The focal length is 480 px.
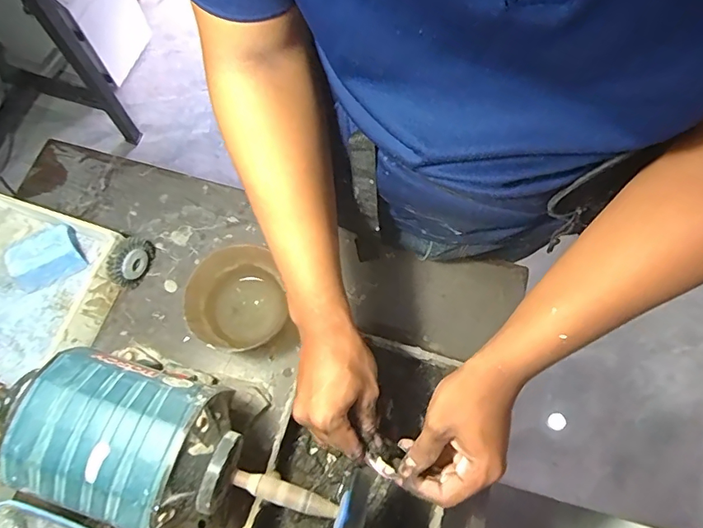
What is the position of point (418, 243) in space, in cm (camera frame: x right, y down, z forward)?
(7.9, -2.4, 57.1)

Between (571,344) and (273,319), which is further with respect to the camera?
(273,319)

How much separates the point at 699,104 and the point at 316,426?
1.163ft

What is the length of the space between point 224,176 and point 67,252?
915mm

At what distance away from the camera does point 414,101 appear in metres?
0.333

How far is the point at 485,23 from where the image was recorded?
259 millimetres

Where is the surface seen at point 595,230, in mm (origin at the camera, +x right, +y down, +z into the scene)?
(201, -27, 397)

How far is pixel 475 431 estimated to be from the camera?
0.390 metres

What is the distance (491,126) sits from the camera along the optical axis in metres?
0.327

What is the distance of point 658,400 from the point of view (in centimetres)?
128.1

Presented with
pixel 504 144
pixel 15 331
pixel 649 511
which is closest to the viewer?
pixel 504 144

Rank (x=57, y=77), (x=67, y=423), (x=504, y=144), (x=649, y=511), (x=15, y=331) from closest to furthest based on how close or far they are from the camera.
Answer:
1. (x=504, y=144)
2. (x=67, y=423)
3. (x=15, y=331)
4. (x=649, y=511)
5. (x=57, y=77)

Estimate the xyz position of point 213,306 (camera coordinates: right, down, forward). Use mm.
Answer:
(-168, 52, 581)

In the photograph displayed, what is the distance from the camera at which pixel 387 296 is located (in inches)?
24.57

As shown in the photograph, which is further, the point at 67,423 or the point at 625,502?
the point at 625,502

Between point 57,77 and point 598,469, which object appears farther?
point 57,77

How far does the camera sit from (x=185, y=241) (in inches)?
25.18

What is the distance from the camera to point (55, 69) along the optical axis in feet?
4.849

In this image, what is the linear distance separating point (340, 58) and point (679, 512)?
1.397 meters

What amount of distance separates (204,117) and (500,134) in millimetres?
1384

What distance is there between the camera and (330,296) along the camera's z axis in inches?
16.94

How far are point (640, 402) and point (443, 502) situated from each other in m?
1.124

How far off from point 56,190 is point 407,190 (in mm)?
508
